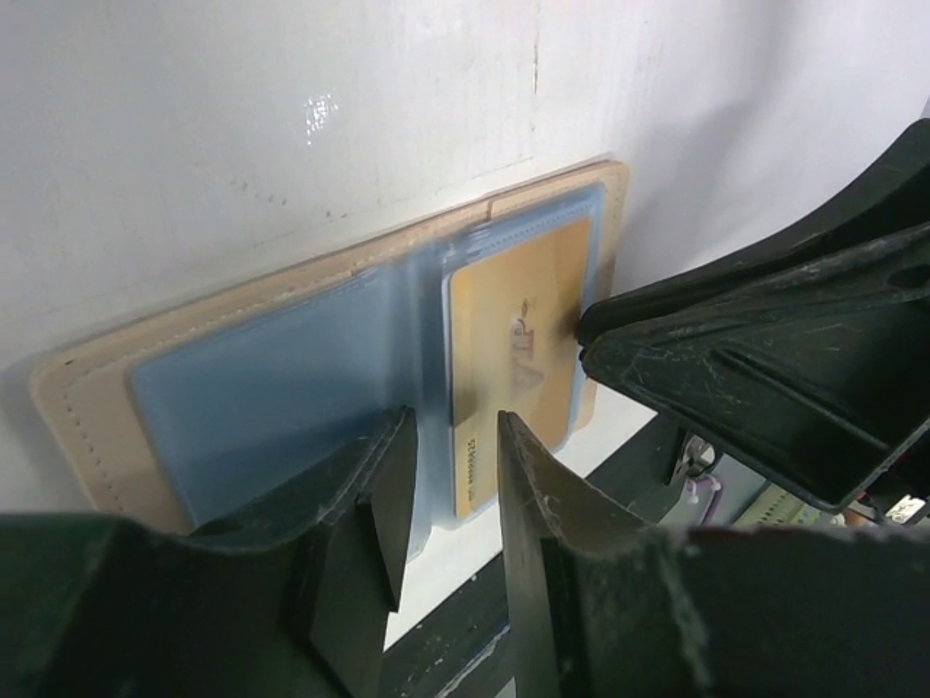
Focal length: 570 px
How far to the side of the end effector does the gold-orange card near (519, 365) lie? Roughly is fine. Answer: right 2 cm
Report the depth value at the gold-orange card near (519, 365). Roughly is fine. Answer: approximately 17 cm
